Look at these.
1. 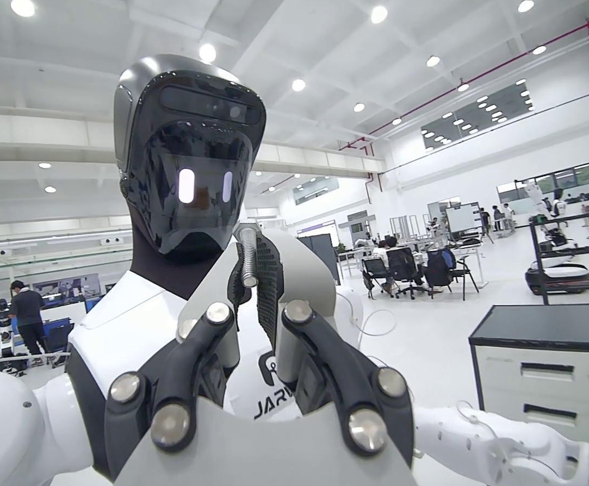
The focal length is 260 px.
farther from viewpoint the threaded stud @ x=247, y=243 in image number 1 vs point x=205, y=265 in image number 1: Point x=205, y=265 in image number 1
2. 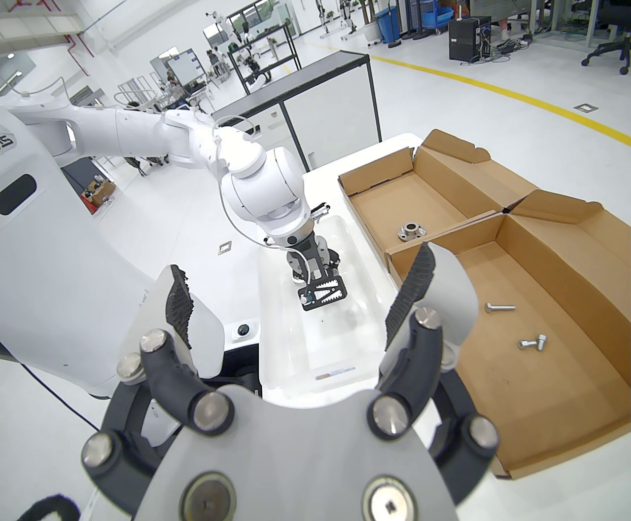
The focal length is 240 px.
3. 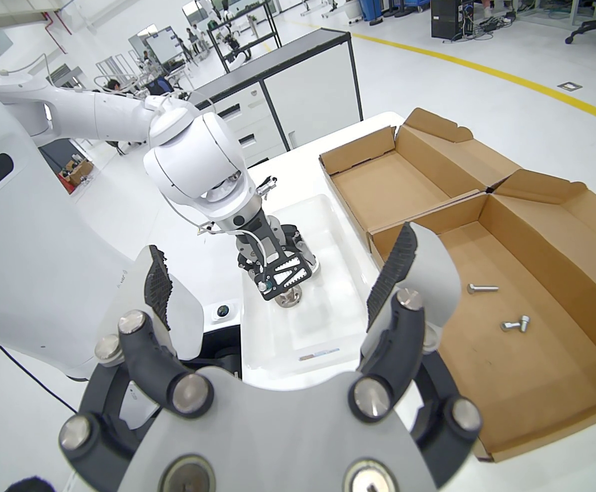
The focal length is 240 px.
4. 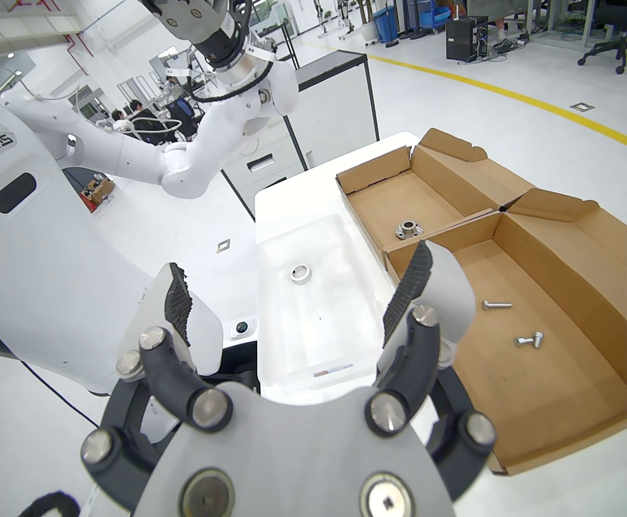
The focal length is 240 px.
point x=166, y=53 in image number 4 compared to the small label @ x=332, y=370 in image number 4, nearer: The small label @ x=332, y=370 in image number 4
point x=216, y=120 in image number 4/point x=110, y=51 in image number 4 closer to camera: Point x=216, y=120 in image number 4
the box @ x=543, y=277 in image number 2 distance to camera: 34 cm
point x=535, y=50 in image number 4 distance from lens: 237 cm
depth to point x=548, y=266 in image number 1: 303 cm
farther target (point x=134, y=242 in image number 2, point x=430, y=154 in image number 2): Point x=134, y=242 in image number 2
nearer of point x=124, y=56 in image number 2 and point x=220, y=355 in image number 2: Point x=220, y=355 in image number 2
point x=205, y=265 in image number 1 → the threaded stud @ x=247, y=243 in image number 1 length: 23 cm
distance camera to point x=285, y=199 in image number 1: 732 cm
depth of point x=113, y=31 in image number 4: 458 cm
